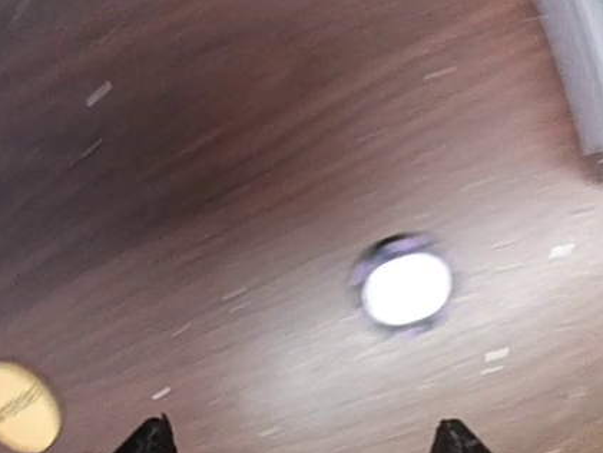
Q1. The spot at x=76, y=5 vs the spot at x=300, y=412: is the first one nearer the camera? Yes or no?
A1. yes

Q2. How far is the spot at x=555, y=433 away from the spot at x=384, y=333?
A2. ~10.6 cm

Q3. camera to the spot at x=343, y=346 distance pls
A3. ~18.8 cm

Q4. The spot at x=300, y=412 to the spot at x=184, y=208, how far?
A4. ~9.7 cm

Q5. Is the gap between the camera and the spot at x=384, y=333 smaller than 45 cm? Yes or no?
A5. yes

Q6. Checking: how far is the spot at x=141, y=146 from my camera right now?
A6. ~17.5 cm

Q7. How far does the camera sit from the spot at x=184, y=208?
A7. ~17.9 cm

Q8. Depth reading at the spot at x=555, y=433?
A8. ~19.5 cm

